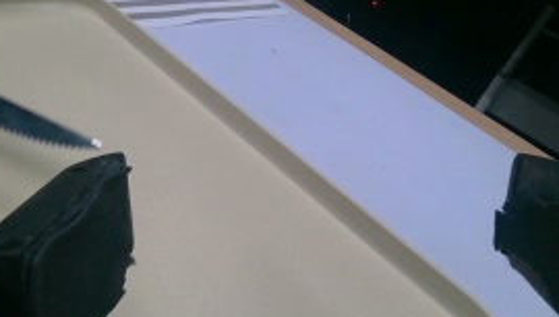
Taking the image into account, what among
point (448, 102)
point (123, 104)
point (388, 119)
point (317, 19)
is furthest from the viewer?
point (317, 19)

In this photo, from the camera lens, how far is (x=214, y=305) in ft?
0.614

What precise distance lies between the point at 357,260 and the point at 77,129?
0.163 metres

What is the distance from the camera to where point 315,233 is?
0.790 ft

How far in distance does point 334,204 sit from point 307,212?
0.017 meters

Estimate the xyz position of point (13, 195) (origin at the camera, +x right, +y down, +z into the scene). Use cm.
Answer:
(-11.5, 1.6, 19.4)

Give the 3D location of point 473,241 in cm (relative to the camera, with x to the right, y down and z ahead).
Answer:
(12.2, 5.2, 28.6)

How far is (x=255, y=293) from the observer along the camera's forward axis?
0.199 metres

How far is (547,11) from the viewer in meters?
1.466

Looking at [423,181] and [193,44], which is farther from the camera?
[193,44]

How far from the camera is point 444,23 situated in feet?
5.689

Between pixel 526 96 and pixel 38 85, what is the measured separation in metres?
1.708

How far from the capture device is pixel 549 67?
1539 millimetres

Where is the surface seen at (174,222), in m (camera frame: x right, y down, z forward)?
(-0.049, 0.030, 0.213)

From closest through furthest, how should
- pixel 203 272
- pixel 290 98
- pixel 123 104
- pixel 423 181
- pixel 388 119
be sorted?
pixel 203 272 < pixel 123 104 < pixel 423 181 < pixel 290 98 < pixel 388 119

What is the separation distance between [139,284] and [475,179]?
26.9 cm

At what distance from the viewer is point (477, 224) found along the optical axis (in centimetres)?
30.2

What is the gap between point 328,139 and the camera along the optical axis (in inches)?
12.68

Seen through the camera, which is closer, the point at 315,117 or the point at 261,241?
the point at 261,241

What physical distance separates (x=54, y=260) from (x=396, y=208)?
247 mm

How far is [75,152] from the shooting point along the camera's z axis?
227 mm

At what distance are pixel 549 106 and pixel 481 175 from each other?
1472mm

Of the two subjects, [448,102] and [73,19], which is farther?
[448,102]
